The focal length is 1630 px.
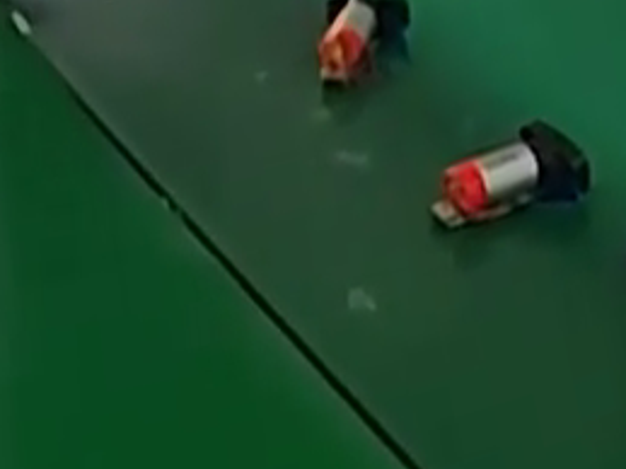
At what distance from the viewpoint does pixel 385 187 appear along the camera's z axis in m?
0.69

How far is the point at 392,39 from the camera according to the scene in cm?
65.5

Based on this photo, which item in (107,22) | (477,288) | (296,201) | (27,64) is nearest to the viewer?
(477,288)

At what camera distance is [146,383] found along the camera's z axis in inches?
18.83

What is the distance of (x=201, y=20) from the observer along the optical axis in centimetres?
78.8

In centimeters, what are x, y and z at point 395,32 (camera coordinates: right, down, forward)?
(3.2, -8.0, 65.1)

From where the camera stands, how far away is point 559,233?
1.751 ft

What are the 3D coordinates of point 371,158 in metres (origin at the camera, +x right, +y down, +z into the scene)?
(0.024, -0.032, 0.686)

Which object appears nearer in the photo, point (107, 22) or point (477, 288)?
point (477, 288)

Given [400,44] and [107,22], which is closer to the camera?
[400,44]

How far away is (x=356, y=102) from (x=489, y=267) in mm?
175

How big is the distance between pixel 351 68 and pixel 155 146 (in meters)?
0.21

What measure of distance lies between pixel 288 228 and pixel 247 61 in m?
0.14

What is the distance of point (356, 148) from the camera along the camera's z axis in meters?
0.69

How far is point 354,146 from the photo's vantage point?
68.7cm

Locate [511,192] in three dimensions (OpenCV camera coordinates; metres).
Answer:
(0.065, -0.014, 0.546)

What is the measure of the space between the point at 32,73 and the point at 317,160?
0.13m

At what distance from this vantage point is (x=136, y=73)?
0.79 metres

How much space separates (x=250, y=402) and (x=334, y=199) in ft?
0.79

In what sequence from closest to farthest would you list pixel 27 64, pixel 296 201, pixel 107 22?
pixel 27 64
pixel 296 201
pixel 107 22

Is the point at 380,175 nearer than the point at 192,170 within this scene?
Yes

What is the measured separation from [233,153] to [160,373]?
12.90 inches

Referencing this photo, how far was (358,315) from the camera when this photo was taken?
1.686 ft
